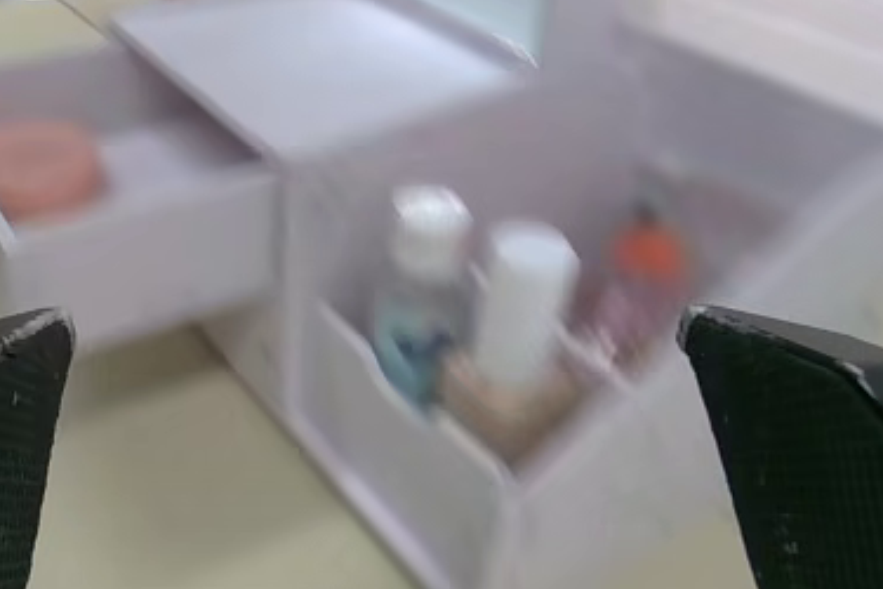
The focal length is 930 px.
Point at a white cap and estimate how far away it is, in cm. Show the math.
Location: (530, 260)
Edges: (514, 387), (540, 224)
Size in the image = √((540 - 514)² + (387 - 224)²) = 165 px
Physical size ≈ 4.8 cm
Depth = focal length × physical size / size in the image = 930 × 4.8 / 165 = 27.1 cm
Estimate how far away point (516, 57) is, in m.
0.35
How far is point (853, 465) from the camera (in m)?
0.07
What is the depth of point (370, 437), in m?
0.30
